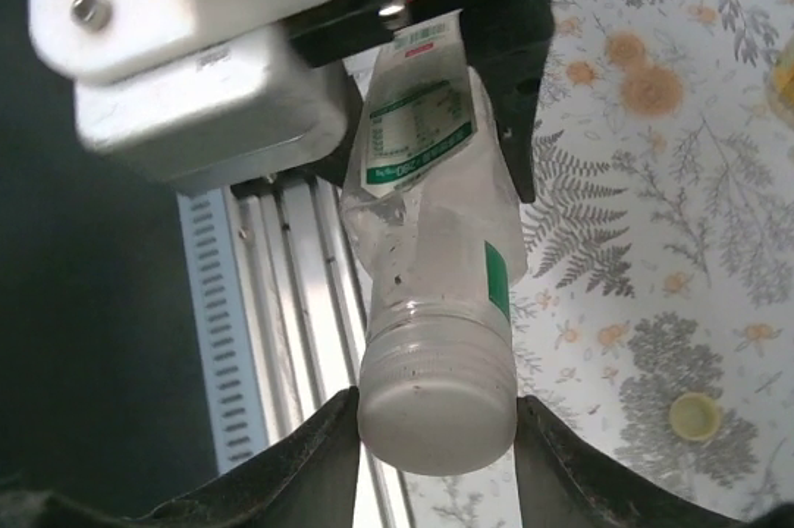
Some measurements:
Question: If a divider were set up midway between the pale yellow-green cap at pixel 693,415 and the white cap at pixel 430,405, which compartment would the white cap at pixel 430,405 end up in, from the camera's view: left or right?
Answer: Left

Question: In a depth map coloured red for near and blue for far, would the white cap at pixel 430,405 be bluer than the pale yellow-green cap at pixel 693,415?
Answer: No

Question: If a robot cleared objects in order of distance from the camera, nearest first, would the pale yellow-green cap at pixel 693,415 be cleared before the white cap at pixel 430,405?
Answer: No

Question: If the pale yellow-green cap at pixel 693,415 started tipping sideways toward the white cap at pixel 430,405, which side of the pale yellow-green cap at pixel 693,415, right or left as the camera sees it, would need a brace?
Answer: Left

